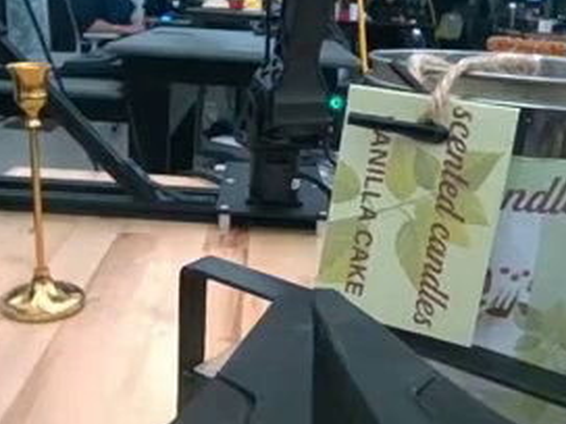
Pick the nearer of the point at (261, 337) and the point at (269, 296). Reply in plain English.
Of the point at (261, 337) and the point at (269, 296), the shallower in depth is the point at (261, 337).

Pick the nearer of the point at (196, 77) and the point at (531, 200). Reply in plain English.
Of the point at (196, 77) and the point at (531, 200), the shallower in depth is the point at (531, 200).

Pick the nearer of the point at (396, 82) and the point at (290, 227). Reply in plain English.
Of the point at (396, 82) and the point at (290, 227), the shallower in depth is the point at (396, 82).

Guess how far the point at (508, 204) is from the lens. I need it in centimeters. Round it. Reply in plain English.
The image puts the point at (508, 204) at a depth of 14 centimeters.

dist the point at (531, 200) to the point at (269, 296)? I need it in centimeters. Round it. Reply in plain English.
Between the point at (531, 200) and the point at (269, 296), the distance is 7 centimeters.

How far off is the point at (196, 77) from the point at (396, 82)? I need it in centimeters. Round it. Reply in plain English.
The actual distance between the point at (396, 82) and the point at (196, 77) is close to 107 centimeters.

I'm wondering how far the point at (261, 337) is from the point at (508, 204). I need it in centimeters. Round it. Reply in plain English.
The estimated distance from the point at (261, 337) to the point at (508, 204) is 8 centimeters.

